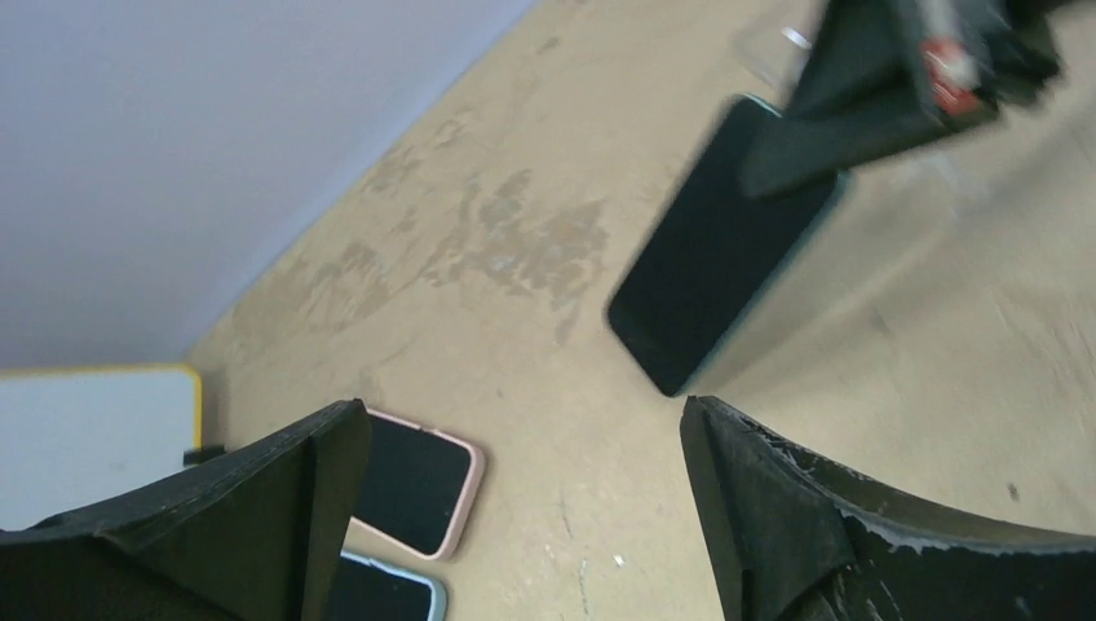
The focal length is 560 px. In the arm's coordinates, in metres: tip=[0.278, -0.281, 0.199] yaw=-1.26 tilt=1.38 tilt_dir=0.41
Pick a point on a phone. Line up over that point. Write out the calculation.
Phone: at (728, 238)
Going straight down, the gripper lands at: (704, 521)
Error right in the image ≈ 0.048 m
Error up in the image ≈ 0.110 m
Image right, in the arm's axes = (cos(yaw), sin(yaw)) = (cos(-1.26), sin(-1.26)) = (0.306, -0.952)
Image up, in the arm's axes = (-sin(yaw), cos(yaw)) = (0.952, 0.306)
Move = error right × image right + error up × image up = 0.048 × (0.306, -0.952) + 0.110 × (0.952, 0.306) = (0.119, -0.012) m
New position = tip + move = (0.278, -0.281) + (0.119, -0.012) = (0.397, -0.293) m
Length of the move = √(0.119² + (-0.012)²) = 0.120 m
Already lined up (within 0.02 m)? 0.120 ≥ 0.02, so no
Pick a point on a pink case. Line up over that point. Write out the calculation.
Pink case: at (446, 549)
Going straight down, the gripper lands at: (704, 521)
Error right in the image ≈ -0.156 m
Error up in the image ≈ -0.006 m
Image right, in the arm's axes = (cos(yaw), sin(yaw)) = (cos(-1.26), sin(-1.26)) = (0.306, -0.952)
Image up, in the arm's axes = (-sin(yaw), cos(yaw)) = (0.952, 0.306)
Move = error right × image right + error up × image up = -0.156 × (0.306, -0.952) + (-0.006) × (0.952, 0.306) = (-0.053, 0.147) m
New position = tip + move = (0.278, -0.281) + (-0.053, 0.147) = (0.225, -0.134) m
Length of the move = √((-0.053)² + 0.147²) = 0.156 m
Already lined up (within 0.02 m)? 0.156 ≥ 0.02, so no
